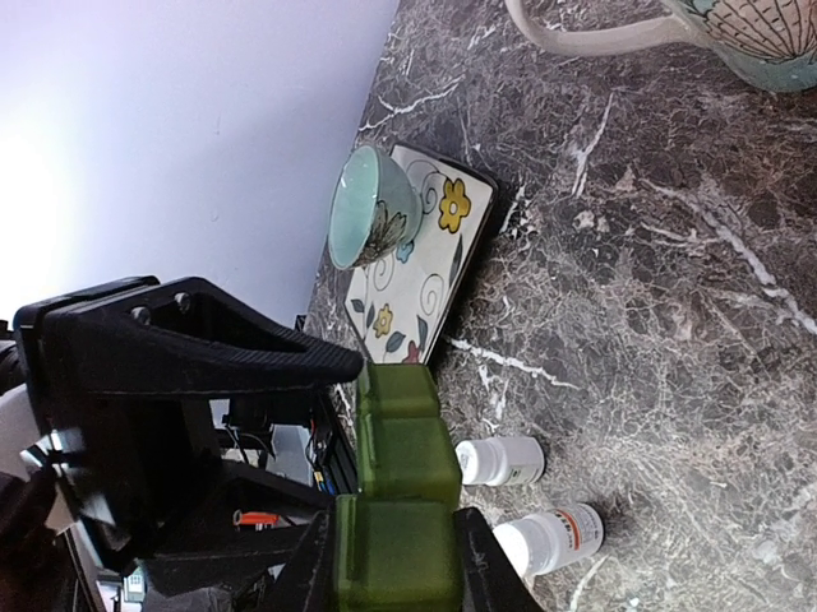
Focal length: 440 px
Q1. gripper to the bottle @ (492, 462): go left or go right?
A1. right

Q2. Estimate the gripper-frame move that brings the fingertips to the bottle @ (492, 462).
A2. right 0.052 meters, then down 0.087 meters, then forward 0.106 meters

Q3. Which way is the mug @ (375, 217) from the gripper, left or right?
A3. left

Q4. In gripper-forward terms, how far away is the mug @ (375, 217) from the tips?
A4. 0.280 meters

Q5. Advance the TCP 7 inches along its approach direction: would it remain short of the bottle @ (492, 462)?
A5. no

